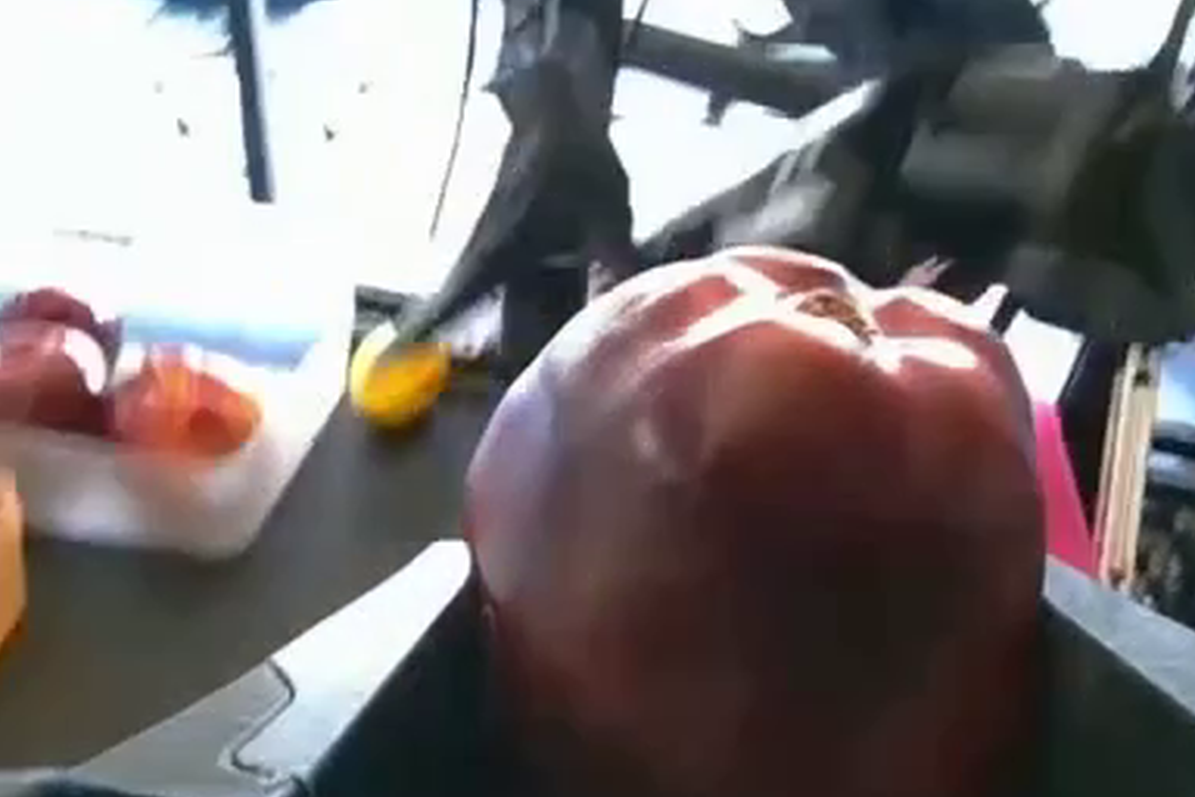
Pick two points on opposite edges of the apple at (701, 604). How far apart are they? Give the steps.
True size ≈ 4.9 cm
Edges: (483, 603), (1036, 608)
Size in the image = sqrt((1036 - 483)^2 + (608 - 603)^2) = 553 px
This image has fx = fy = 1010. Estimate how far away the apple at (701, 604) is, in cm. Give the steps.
Depth = focal length * true size / size in the image = 1010 * 4.9 / 553 = 8.9 cm
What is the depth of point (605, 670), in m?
0.084
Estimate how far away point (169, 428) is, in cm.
50.0
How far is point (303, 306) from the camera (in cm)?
65.3
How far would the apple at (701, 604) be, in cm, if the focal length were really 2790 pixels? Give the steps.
Depth = focal length * true size / size in the image = 2790 * 4.9 / 553 = 24.7 cm
